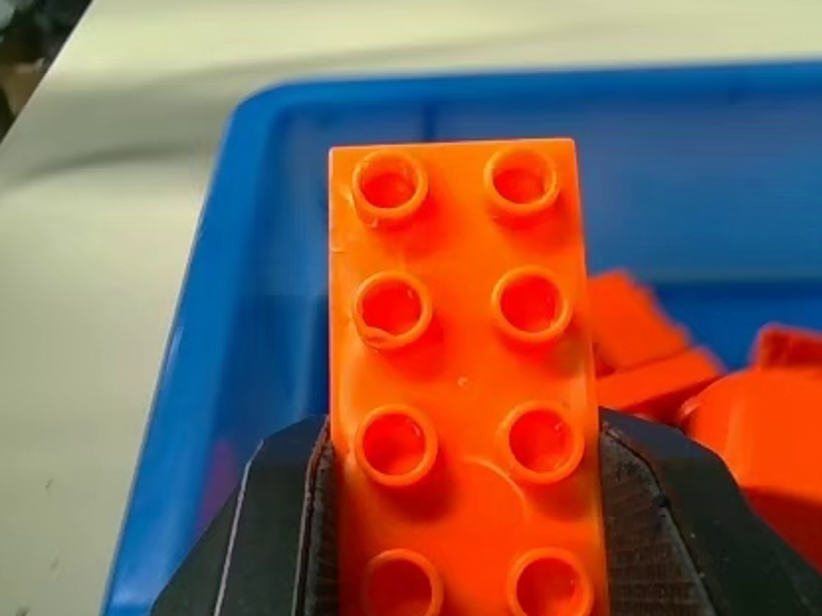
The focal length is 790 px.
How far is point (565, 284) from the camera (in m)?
0.090
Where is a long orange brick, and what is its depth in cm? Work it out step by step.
Location: (462, 401)
Endpoints: (330, 409), (597, 397)
Size in pixels = sqrt((597 - 330)**2 + (409 - 397)**2) = 267 px
Actual size ~ 3.0 cm
Depth = focal length * actual size / size in pixels = 790 * 3.0 / 267 = 8.9 cm
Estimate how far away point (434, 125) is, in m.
0.182
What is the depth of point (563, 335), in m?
0.090
